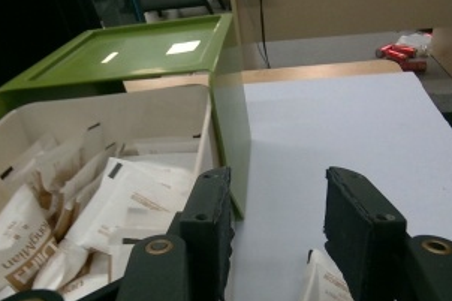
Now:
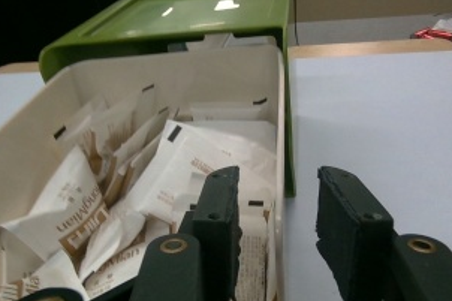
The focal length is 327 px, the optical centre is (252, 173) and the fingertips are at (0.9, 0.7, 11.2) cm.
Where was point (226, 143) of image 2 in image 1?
[166, 175]
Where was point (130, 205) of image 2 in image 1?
[73, 240]
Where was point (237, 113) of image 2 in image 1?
[178, 146]
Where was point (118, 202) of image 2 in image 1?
[65, 237]
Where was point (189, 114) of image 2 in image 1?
[134, 149]
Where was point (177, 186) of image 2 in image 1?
[116, 220]
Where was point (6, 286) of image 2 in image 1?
out of view
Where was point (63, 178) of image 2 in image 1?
[10, 217]
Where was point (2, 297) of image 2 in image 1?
out of view
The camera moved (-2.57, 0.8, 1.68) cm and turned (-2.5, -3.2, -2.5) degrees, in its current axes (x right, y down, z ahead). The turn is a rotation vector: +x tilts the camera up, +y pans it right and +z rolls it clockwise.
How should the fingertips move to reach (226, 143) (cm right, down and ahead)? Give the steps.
In image 1: (166, 175)
Lens distortion: small
Without the rotation = (166, 175) rotated by (2.5, 3.2, 2.5) degrees = (185, 157)
Shift in x = 185 - 226 = -41 px
Pixels from centre = 185 - 252 = -67 px
Depth = (focal length * move right - pixels from centre * move ahead) / shift = (327 * (-2.57) - (-67) * 1.68) / (-41) = (-840.39 - (-112.56)) / (-41) = -727.83 / (-41) = 17.8 cm
Right of the camera = (x - centre x) * depth / focal length = (226 - 252) * 17.8 / 327 = -1.4 cm
Down from the camera = (y - centre y) * depth / focal length = (143 - 173) * 17.8 / 327 = -1.6 cm
From the fingertips = (right, down, depth) - fingertips = (-1.4, -1.6, 17.8) - (0.9, 0.7, 11.2) = (-2.3, -2.3, 6.6) cm
Is that point where the fingertips would close? no
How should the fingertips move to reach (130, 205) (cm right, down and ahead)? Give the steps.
In image 1: (73, 240)
Lens distortion: small
Without the rotation = (73, 240) rotated by (2.5, 3.2, 2.5) degrees = (95, 216)
Shift in x = 95 - 130 = -35 px
Pixels from centre = 95 - 252 = -157 px
Depth = (focal length * move right - pixels from centre * move ahead) / shift = (327 * (-2.57) - (-157) * 1.68) / (-35) = (-840.39 - (-263.76)) / (-35) = -576.63 / (-35) = 16.5 cm
Right of the camera = (x - centre x) * depth / focal length = (130 - 252) * 16.5 / 327 = -6.2 cm
Down from the camera = (y - centre y) * depth / focal length = (205 - 173) * 16.5 / 327 = 1.6 cm
From the fingertips = (right, down, depth) - fingertips = (-6.2, 1.6, 16.5) - (0.9, 0.7, 11.2) = (-7.1, 0.9, 5.3) cm
Is that point where the fingertips would close? no
